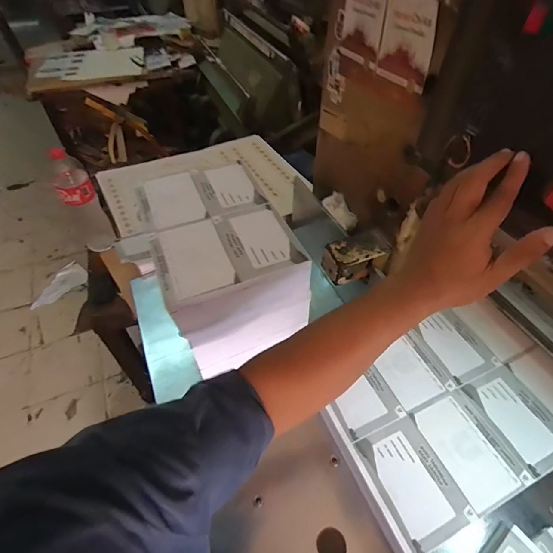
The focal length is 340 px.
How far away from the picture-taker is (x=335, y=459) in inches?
21.90

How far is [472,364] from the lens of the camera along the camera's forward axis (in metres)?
0.617

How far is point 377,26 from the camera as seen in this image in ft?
1.585

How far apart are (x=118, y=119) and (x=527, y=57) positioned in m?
2.125

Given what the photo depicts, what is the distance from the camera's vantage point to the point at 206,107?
1.902 metres

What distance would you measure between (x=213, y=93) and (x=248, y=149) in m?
0.879

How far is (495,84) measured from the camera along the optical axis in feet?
1.009

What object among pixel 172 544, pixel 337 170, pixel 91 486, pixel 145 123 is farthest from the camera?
pixel 145 123

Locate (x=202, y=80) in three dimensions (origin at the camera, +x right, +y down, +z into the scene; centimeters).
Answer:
(-39.9, -105.7, 182.7)

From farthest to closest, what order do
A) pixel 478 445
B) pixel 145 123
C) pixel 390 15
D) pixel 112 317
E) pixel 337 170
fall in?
1. pixel 145 123
2. pixel 112 317
3. pixel 337 170
4. pixel 478 445
5. pixel 390 15

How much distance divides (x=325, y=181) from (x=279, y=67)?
0.726m

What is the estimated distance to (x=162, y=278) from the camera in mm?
476

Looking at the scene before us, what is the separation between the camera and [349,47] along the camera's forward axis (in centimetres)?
55.3

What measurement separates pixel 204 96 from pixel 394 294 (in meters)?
1.916

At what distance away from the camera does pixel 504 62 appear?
29.5 centimetres

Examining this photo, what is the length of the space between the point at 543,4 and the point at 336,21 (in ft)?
1.263

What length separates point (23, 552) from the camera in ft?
0.539

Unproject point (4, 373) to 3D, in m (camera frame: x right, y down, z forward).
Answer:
(-1.240, 0.442, 1.547)

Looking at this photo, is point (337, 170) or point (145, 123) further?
point (145, 123)

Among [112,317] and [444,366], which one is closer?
[444,366]

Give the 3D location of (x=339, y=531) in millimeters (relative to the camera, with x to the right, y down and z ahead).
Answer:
(93, 374, 497)

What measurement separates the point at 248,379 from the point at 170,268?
0.693ft

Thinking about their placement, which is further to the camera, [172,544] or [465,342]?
[465,342]
